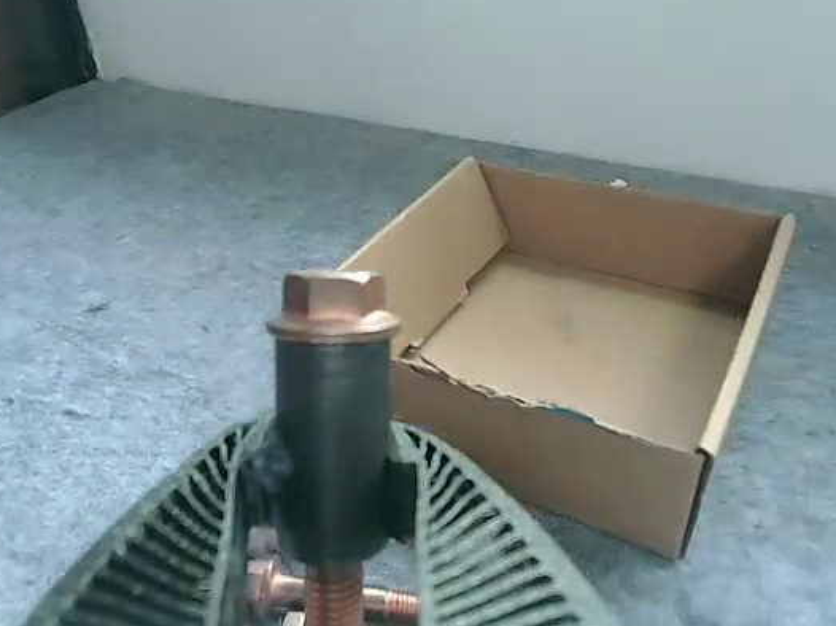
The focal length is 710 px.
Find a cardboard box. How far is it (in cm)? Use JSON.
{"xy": [574, 343], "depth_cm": 31.9}
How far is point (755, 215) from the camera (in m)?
0.305
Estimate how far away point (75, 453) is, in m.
0.296
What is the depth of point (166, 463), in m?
0.287
